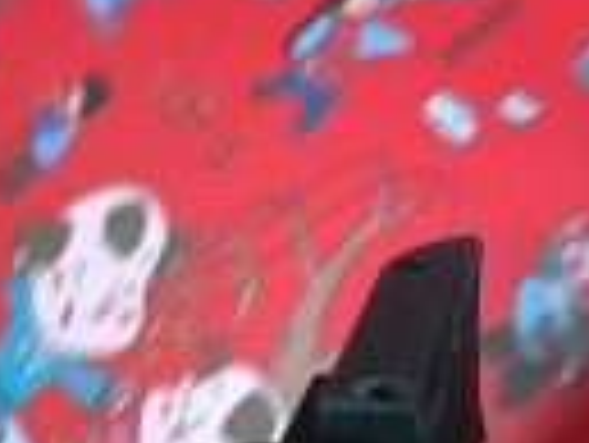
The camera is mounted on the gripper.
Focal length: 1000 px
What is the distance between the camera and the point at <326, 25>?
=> 6 in
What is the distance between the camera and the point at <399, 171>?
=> 5 in
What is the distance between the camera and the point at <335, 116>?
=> 6 in
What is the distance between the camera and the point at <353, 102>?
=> 6 in
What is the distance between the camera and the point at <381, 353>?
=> 3 in
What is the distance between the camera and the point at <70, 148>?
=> 7 in
